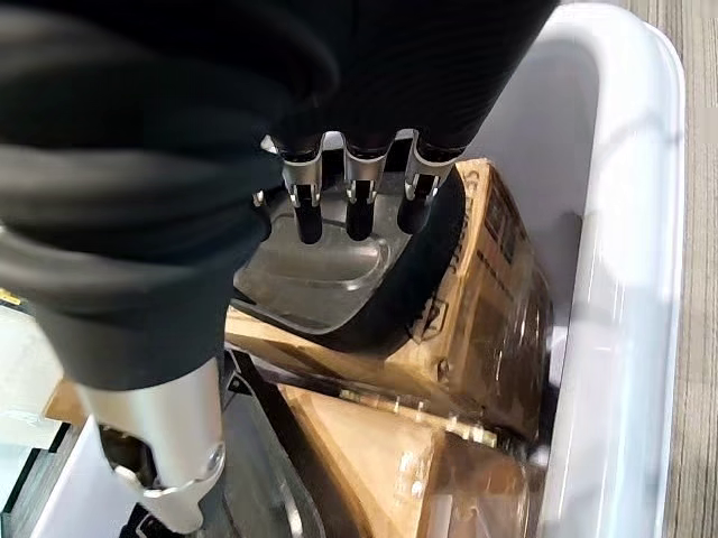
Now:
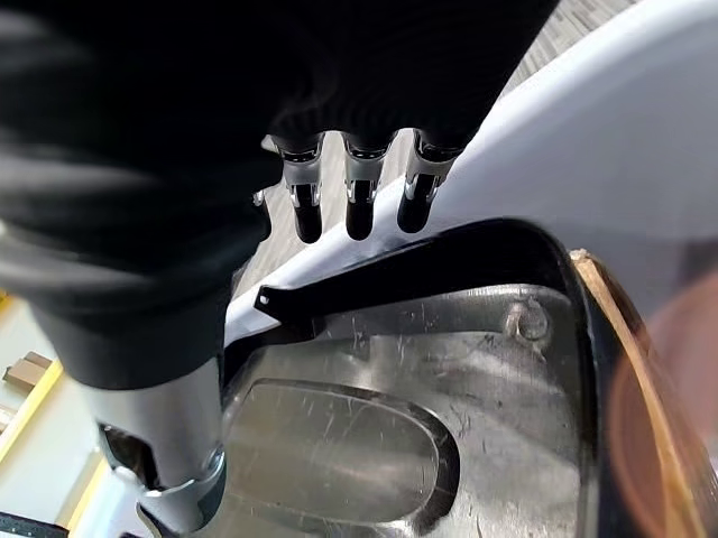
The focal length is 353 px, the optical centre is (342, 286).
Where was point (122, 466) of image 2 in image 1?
on the gripper
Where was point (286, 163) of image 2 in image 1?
on the gripper
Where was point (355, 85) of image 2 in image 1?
on the gripper
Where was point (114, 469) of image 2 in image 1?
on the gripper
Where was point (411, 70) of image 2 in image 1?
on the gripper
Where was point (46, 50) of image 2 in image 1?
on the gripper
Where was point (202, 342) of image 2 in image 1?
on the gripper
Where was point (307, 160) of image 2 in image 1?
on the gripper
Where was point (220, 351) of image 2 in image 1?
on the gripper
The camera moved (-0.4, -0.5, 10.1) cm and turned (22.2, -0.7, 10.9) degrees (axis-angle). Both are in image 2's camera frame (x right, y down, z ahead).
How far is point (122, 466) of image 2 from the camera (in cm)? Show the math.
Match in image 1: it moves with the camera, so can't triangulate
Estimated depth ≈ 6.9 cm
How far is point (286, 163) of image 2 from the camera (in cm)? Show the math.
Match in image 1: it moves with the camera, so can't triangulate
Estimated depth ≈ 13.5 cm
